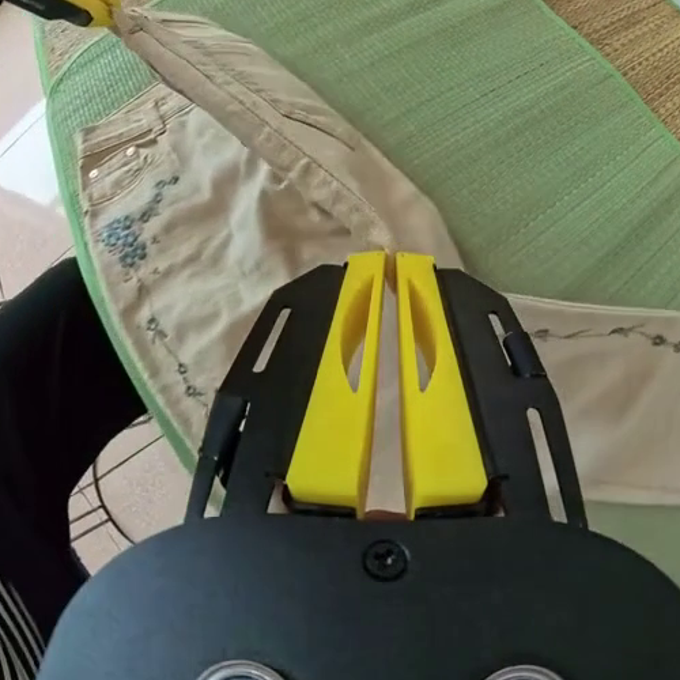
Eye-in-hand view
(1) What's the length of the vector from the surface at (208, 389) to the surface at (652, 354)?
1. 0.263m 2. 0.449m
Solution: 2
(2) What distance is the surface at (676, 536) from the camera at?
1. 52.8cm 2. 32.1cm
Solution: 2
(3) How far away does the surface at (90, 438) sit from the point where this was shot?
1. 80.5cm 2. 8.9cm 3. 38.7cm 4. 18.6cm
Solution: 3
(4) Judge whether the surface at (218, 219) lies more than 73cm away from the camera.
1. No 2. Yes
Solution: 1
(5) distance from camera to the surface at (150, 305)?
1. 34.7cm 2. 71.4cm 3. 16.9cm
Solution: 1
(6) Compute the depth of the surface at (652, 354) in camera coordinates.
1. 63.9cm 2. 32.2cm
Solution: 2
